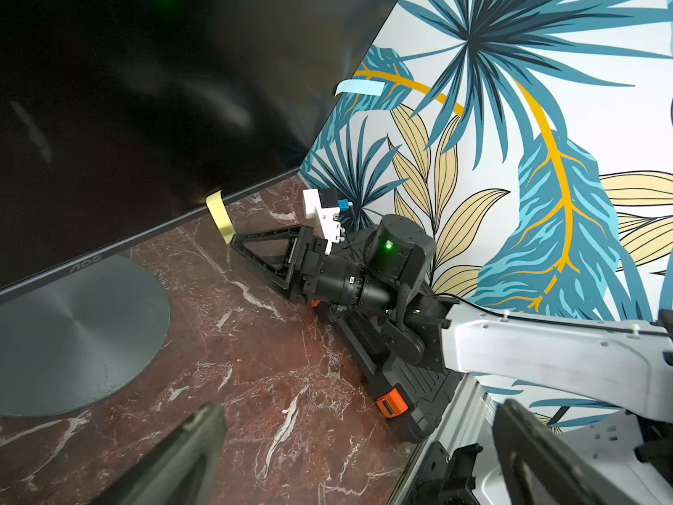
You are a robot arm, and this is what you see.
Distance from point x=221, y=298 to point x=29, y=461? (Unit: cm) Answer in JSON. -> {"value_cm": 24.7}
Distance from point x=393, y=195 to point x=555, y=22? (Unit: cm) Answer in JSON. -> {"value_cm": 39.9}
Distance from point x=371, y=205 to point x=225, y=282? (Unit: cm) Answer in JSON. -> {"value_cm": 40.3}
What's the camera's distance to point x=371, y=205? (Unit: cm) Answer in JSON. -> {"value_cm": 74.4}
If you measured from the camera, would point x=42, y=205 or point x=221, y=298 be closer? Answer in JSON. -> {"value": "point x=42, y=205"}
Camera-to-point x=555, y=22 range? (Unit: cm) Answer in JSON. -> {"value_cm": 41.6}
